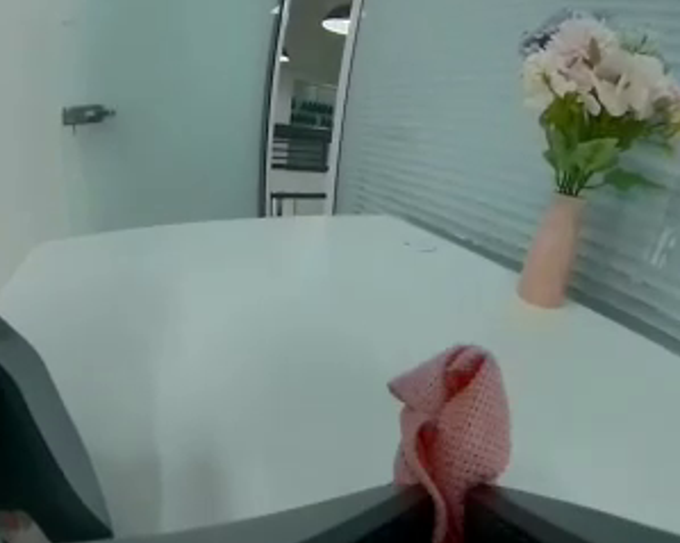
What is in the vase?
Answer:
A bunch of flowers
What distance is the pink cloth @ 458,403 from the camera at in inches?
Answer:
3.8
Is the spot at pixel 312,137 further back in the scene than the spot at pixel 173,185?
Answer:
Yep.
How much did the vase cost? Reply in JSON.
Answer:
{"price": null, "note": "can't tell from the photo"}
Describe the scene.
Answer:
A gripper holds a bunched pink cloth over a white table. A pink vase of pale flowers with green leaves stands at the right side of the table, beside a wall with horizontal lines. In the background are a pale wall or door with a metal fitting and a tall, narrow framed panel showing a room with a hanging lamp.
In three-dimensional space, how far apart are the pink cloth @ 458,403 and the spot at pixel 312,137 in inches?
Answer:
85.0
